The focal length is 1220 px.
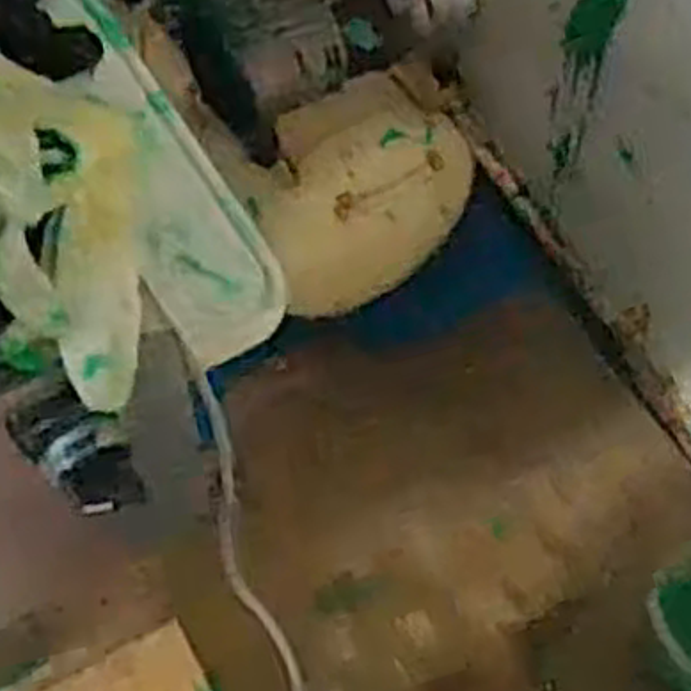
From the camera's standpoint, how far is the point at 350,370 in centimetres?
132.9

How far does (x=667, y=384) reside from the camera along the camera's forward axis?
1343 millimetres

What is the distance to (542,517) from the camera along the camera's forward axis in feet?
4.343

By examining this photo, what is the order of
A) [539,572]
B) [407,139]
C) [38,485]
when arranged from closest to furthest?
[38,485] < [407,139] < [539,572]

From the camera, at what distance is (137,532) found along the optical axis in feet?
3.334

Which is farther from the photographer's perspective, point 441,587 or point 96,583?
point 441,587

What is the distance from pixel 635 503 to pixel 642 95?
43.5 centimetres

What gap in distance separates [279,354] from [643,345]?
1.322 ft

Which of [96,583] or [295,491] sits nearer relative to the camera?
[96,583]

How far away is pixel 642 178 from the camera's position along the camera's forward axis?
4.132 feet

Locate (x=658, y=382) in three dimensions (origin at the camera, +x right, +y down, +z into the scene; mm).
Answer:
(349, 43, 1351)

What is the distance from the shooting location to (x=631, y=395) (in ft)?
4.438

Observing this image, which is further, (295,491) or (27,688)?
(295,491)

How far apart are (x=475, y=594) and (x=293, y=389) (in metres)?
0.287

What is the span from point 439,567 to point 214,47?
1.968 ft

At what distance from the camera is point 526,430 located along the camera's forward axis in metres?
1.334

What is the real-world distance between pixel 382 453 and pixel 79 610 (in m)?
0.411

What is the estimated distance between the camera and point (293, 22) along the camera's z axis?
1047 mm

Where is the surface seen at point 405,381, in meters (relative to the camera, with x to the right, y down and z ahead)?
(0.066, 0.038, 1.339)

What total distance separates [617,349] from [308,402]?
1.153ft

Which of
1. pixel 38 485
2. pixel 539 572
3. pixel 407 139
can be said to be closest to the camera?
pixel 38 485

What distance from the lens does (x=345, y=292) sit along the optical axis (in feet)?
4.027

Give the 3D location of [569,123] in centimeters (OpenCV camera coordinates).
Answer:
(24.5, -24.2, 130.8)
